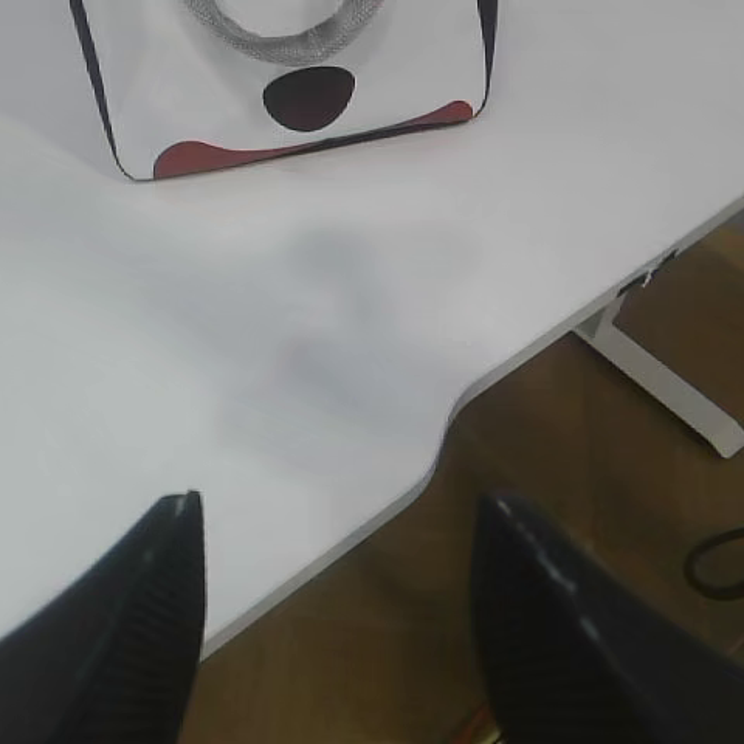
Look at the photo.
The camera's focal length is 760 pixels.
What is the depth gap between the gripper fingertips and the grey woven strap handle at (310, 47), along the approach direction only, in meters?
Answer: 0.293 m along the approach axis.
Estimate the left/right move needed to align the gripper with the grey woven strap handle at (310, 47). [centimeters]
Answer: Just about 1.0 cm left.
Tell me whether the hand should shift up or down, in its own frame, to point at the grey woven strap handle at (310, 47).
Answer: Shift up.
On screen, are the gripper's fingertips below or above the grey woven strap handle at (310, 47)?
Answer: The gripper's fingertips appear below the grey woven strap handle at (310, 47) in the photo.
